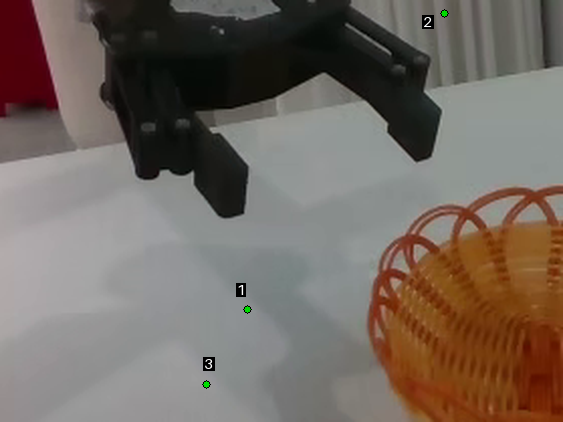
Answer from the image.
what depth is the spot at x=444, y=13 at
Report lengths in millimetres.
Approx. 1936mm
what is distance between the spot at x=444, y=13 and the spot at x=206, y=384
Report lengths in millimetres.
Approx. 1513mm
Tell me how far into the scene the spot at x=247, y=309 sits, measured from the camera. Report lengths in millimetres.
Approx. 557mm
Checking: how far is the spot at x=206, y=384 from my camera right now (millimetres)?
Approx. 502mm
